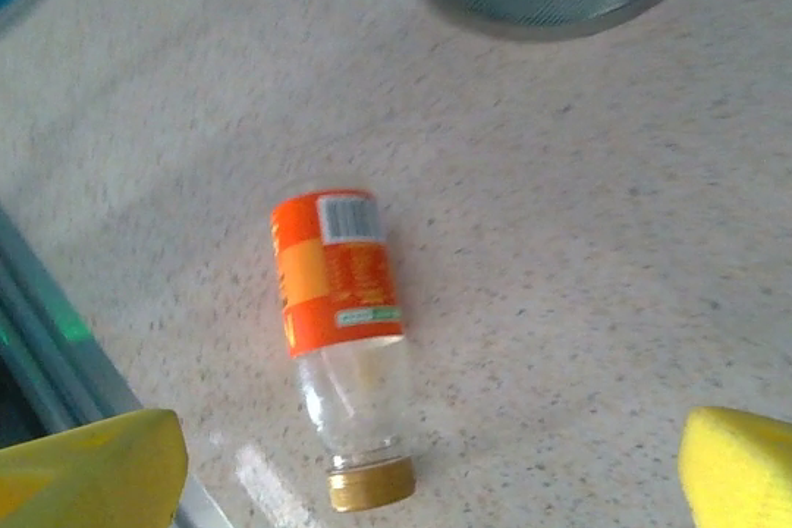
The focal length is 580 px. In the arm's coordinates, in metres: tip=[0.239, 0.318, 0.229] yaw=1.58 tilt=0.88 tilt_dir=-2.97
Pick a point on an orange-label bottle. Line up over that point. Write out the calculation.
Orange-label bottle: pixel (336, 280)
Going straight down, the gripper lands at: (510, 458)
Offset right in the picture ≈ -0.072 m
Offset up in the picture ≈ 0.077 m
Picture right, in the arm's axes = (cos(yaw), sin(yaw)) = (cos(1.58), sin(1.58)) = (-0.009, 1.000)
Picture up, in the arm's axes = (-sin(yaw), cos(yaw)) = (-1.000, -0.009)
Move = offset right * picture right + offset up * picture up = -0.072 * (-0.009, 1.000) + 0.077 * (-1.000, -0.009) = (-0.076, -0.073) m
Target = tip + move = (0.239, 0.318) + (-0.076, -0.073) = (0.163, 0.245) m
Distance to move = sqrt((-0.076)^2 + (-0.073)^2) = 0.105 m
Lined up before moving (within 0.02 m)? 0.105 >= 0.02, so no
